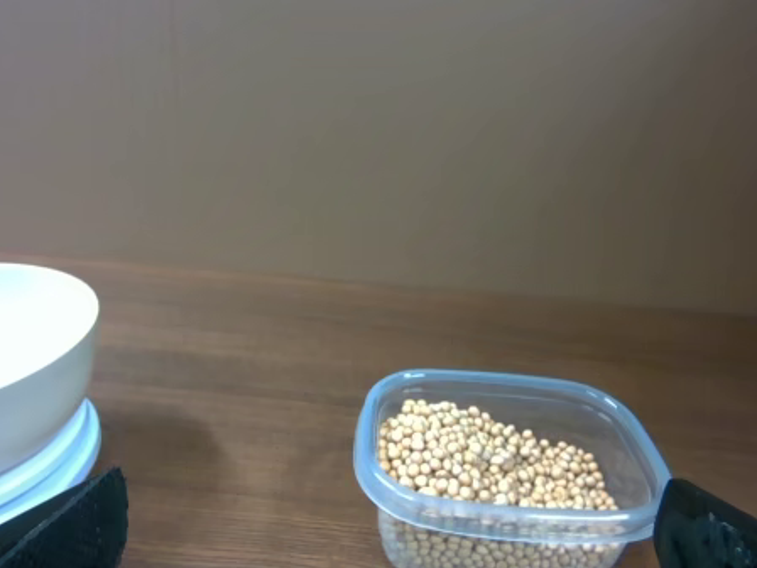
Side of the container located at (x=468, y=543) the gripper is on (as seen in the image): left
Gripper direction (vertical, image) to get closer to the container located at (x=468, y=543): down.
